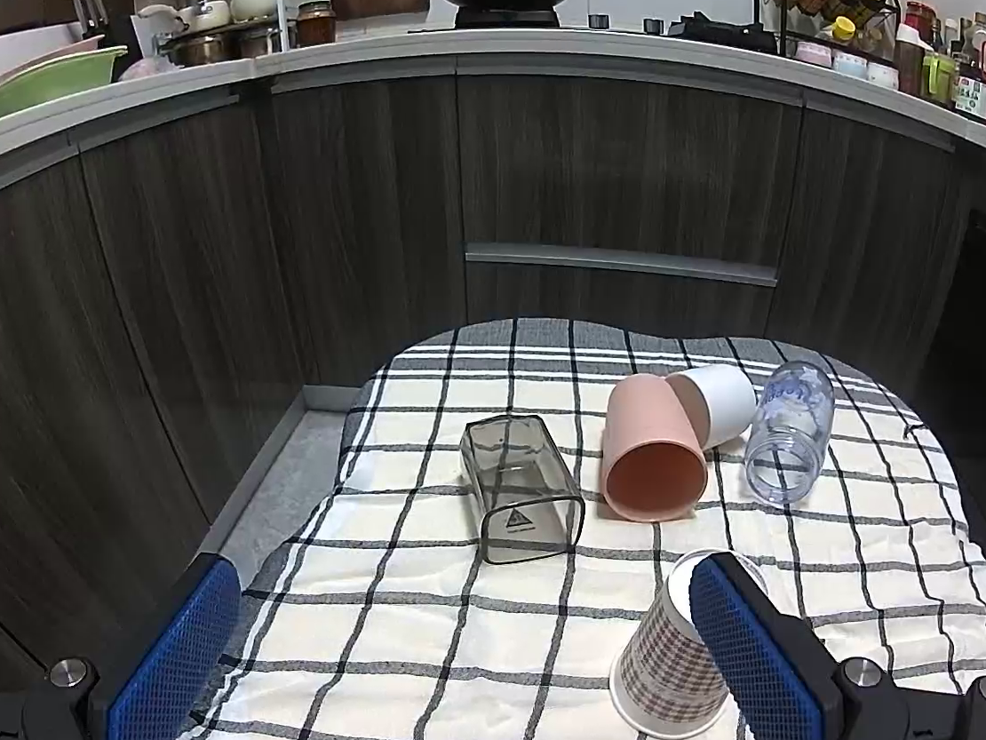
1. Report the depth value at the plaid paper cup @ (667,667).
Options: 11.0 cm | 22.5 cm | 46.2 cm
22.5 cm
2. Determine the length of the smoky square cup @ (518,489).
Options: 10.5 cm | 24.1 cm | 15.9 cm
10.5 cm
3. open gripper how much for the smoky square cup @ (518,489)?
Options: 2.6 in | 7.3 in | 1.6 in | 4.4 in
2.6 in
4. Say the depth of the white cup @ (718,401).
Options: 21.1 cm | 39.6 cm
39.6 cm
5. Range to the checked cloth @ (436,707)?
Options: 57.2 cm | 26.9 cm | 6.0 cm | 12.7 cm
26.9 cm
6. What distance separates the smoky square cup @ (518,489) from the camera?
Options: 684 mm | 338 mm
338 mm
